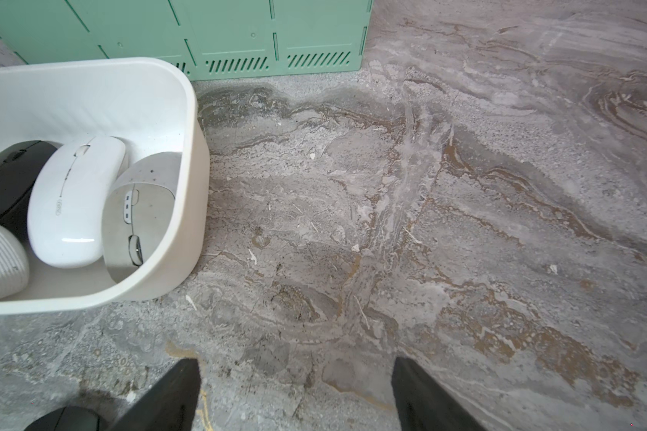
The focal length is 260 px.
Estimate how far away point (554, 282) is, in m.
0.187
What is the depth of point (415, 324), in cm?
18.1
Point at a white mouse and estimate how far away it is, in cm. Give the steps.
Location: (72, 197)
Edge pixels: (56, 267), (86, 140)
Size in pixels = sqrt((86 - 56)^2 + (267 - 140)^2) = 130 px
Real size: about 10.2 cm
Distance from the camera = focal length * real size / size in pixels = 260 * 10.2 / 130 = 20.4 cm
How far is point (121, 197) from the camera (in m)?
0.182
